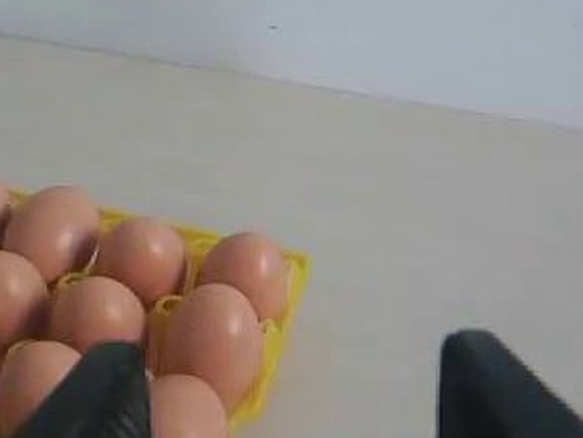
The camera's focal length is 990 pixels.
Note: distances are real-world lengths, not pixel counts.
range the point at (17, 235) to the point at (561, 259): 12 inches
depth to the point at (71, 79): 28 inches
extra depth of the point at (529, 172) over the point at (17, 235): 8 inches
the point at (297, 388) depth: 19 inches
